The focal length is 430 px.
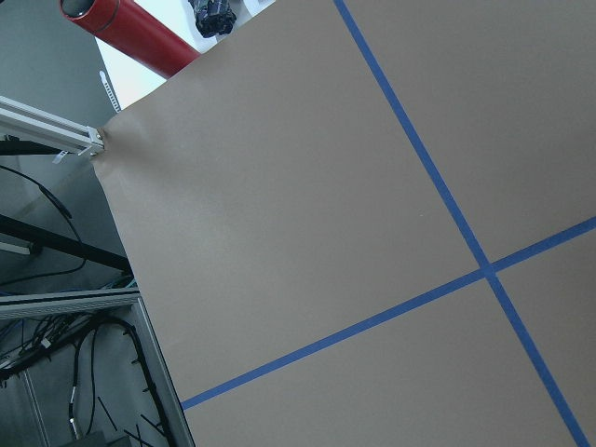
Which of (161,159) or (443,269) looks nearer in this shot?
(443,269)

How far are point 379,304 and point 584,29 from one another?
336 mm

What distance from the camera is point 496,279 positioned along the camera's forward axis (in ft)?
1.39

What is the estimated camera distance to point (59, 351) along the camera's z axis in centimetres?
154.8

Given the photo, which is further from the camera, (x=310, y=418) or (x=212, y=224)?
(x=212, y=224)

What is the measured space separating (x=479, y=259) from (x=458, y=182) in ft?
0.26

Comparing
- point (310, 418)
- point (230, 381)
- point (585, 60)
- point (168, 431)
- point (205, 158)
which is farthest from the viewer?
point (168, 431)

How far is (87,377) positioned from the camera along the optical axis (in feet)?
4.89

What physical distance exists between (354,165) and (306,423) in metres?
0.29

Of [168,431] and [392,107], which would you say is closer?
[392,107]

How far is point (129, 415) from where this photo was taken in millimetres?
1418

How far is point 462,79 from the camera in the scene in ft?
1.48

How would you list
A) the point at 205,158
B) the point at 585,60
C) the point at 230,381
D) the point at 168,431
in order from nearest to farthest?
1. the point at 585,60
2. the point at 230,381
3. the point at 205,158
4. the point at 168,431

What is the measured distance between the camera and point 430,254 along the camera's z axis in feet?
1.46

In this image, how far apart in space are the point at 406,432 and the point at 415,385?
0.05m

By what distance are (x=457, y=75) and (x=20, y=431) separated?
1880 millimetres

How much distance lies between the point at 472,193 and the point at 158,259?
0.38m

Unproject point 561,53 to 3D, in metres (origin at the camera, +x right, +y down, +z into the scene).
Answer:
(0.255, -0.168, 0.419)

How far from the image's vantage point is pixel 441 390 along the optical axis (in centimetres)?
43.1

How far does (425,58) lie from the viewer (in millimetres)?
465

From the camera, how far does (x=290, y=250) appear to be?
499 millimetres

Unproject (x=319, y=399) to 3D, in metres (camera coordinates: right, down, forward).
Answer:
(0.023, 0.190, 0.473)

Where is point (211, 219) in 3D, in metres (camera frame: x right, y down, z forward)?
(-0.107, -0.008, 0.538)
